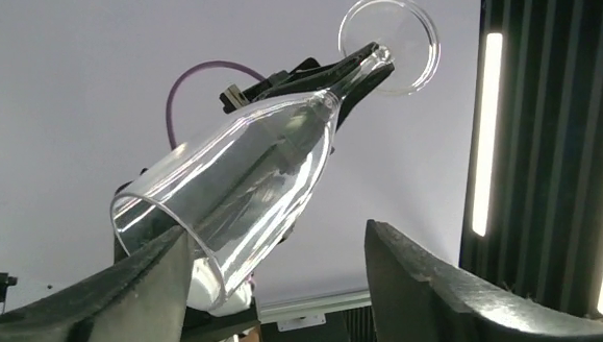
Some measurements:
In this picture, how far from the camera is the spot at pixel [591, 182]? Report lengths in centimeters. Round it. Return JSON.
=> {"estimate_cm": 203}
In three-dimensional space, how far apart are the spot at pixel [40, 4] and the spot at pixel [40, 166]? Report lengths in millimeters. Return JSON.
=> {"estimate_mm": 266}
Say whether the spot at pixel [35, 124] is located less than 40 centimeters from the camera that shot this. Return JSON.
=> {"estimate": false}
